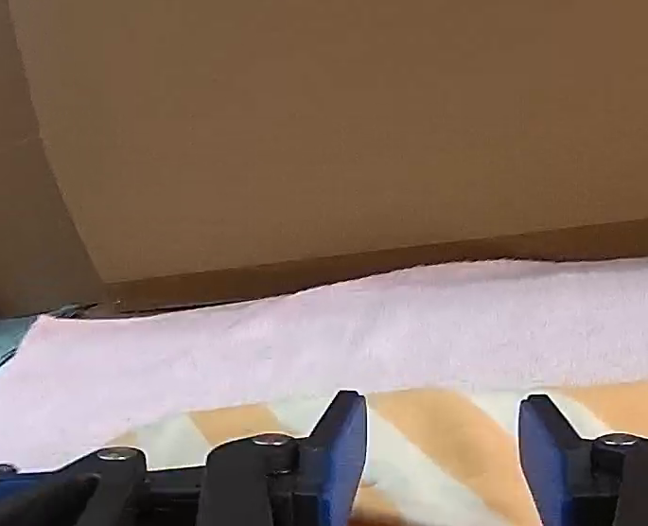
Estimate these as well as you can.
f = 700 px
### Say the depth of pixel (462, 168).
About 44.6 cm

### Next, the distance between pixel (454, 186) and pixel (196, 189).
About 19.9 cm

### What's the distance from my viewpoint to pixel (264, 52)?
About 45.7 cm

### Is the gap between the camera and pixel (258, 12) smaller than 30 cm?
Nope

